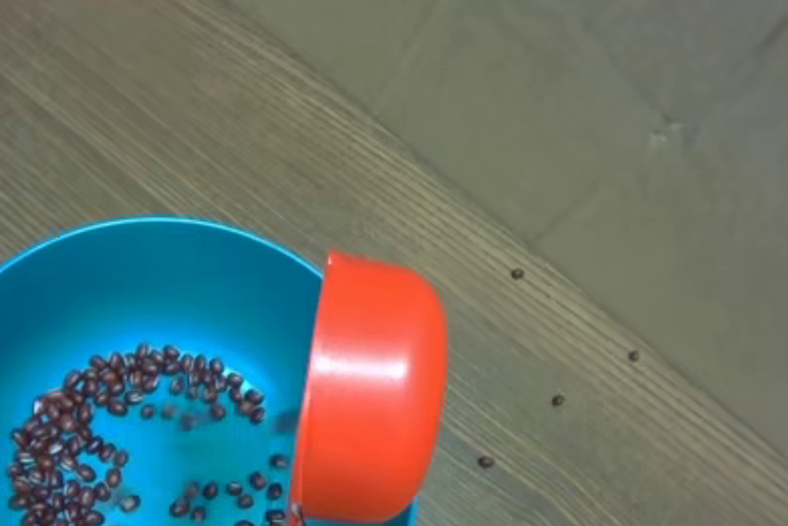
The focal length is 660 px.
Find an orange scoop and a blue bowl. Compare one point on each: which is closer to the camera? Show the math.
Orange scoop: at (379, 351), depth ~ 12.8 cm
Blue bowl: at (186, 283), depth ~ 26.5 cm
Comparison: 12.8 < 26.5
Answer: orange scoop
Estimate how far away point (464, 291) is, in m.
0.413
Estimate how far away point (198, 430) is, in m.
0.277
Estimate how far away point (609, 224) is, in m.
0.406
